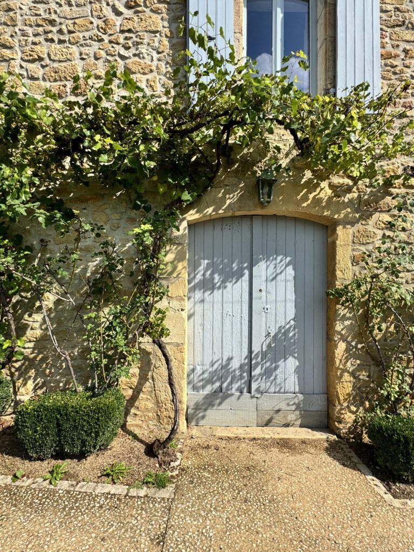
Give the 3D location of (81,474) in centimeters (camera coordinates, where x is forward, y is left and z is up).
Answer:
(244, 102, -161)

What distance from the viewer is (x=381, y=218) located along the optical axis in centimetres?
313

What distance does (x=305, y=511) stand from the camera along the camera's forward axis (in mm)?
2160

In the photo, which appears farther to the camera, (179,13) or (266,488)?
(179,13)

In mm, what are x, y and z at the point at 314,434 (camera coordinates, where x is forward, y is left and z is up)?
(3119, -1115, -1646)

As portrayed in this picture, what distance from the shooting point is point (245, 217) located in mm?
3314

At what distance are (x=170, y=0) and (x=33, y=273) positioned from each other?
124 inches

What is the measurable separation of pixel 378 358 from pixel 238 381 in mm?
1459

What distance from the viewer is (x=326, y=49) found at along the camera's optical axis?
10.5ft

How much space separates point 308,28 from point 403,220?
96.3 inches

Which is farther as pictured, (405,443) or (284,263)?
(284,263)

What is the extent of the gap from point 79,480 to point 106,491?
10.7 inches

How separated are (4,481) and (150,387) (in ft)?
4.37

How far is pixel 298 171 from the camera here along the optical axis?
3.11 m

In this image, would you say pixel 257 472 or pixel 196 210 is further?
pixel 196 210

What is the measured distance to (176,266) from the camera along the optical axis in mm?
3096

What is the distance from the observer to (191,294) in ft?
10.8

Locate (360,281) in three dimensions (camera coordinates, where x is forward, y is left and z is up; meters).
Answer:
(3.01, -1.54, -0.06)

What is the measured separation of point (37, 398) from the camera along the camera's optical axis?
2803mm

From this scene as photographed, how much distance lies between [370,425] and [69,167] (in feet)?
12.5

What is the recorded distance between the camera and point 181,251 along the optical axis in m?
3.10
